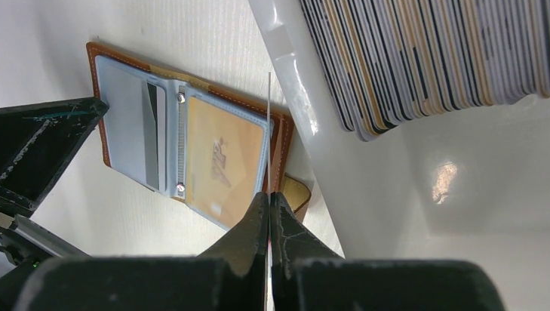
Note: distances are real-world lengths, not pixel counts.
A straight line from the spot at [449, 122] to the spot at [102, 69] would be 22.9 centimetres long.
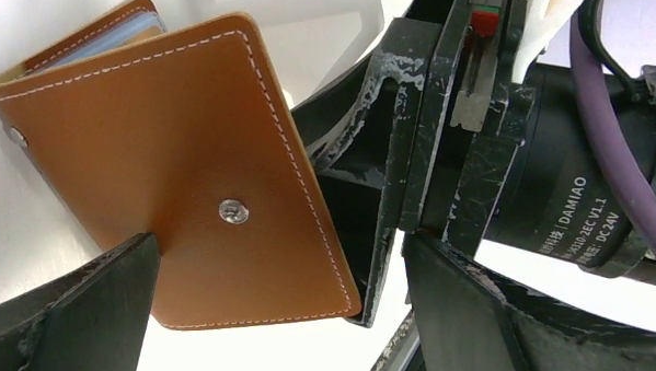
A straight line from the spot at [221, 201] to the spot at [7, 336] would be 6.6 centimetres long.
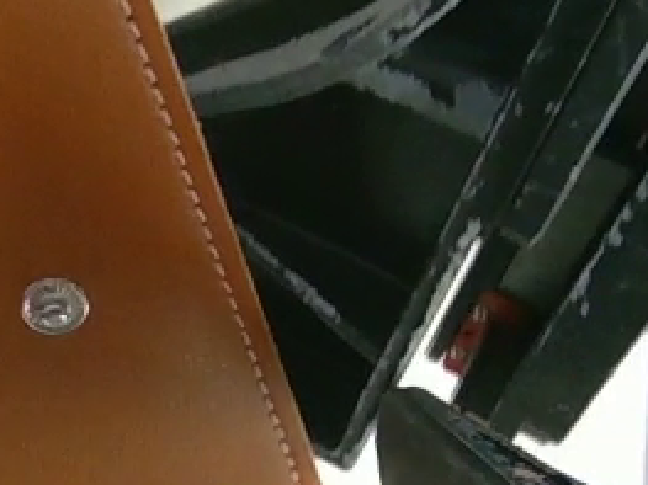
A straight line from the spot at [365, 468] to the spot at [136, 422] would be 21.4 centimetres long.
